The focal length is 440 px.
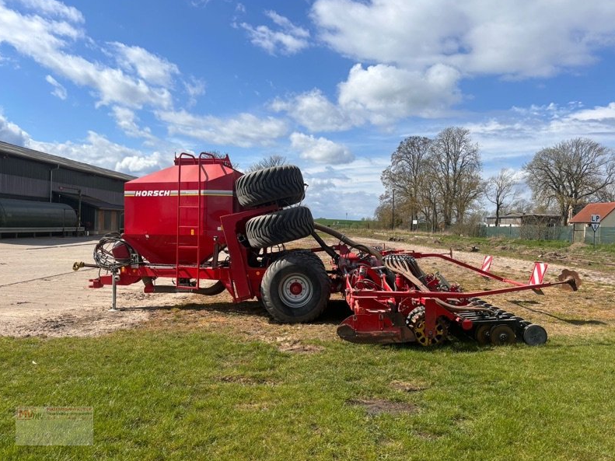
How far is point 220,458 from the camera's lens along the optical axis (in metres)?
3.14

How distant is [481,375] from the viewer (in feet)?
15.8

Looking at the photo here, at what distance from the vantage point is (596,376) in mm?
4773

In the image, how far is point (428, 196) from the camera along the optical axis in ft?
200

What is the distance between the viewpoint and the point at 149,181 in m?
8.22

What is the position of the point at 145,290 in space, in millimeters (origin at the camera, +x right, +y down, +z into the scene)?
(-3136, 1156, 8580)

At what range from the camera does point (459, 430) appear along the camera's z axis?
142 inches

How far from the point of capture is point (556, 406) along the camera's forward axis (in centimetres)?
403

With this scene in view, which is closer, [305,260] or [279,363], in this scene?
[279,363]

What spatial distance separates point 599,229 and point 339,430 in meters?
43.5

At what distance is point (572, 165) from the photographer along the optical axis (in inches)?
2359

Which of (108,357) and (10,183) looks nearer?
(108,357)

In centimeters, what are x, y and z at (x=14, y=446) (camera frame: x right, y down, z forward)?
(-212, 156, 321)

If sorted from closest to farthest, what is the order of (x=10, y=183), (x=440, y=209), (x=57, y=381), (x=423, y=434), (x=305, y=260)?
(x=423, y=434) < (x=57, y=381) < (x=305, y=260) < (x=10, y=183) < (x=440, y=209)

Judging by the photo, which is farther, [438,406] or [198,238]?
[198,238]

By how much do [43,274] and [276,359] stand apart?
11.3m

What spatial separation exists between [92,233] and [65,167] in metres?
6.28

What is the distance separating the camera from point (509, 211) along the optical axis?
257 ft

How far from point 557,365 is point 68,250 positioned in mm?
24044

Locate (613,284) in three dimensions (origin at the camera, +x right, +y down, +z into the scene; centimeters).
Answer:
(909, 160, 1322)

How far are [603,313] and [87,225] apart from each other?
40660mm

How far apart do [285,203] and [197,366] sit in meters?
3.99

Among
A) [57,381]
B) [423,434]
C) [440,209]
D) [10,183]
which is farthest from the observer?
[440,209]
